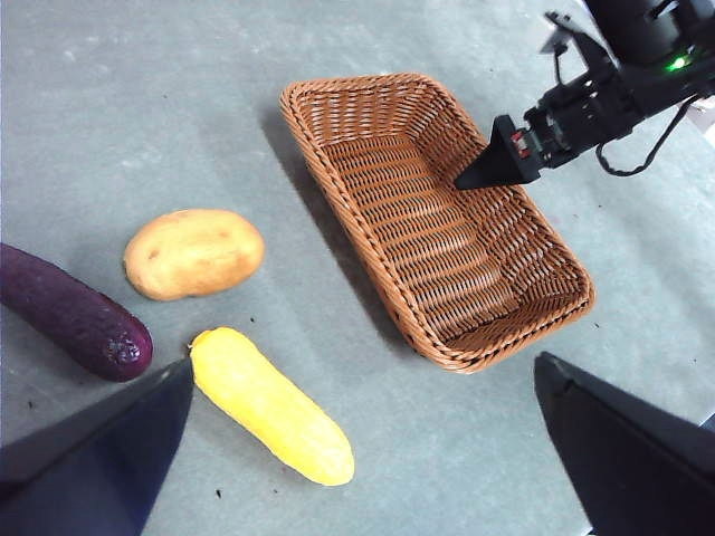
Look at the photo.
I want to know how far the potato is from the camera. 34.6 cm
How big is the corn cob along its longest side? 13.7 cm
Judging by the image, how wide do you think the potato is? 6.2 cm
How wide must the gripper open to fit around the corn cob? 4.0 cm
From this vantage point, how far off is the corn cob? 32.2 cm
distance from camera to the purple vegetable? 30.9 cm
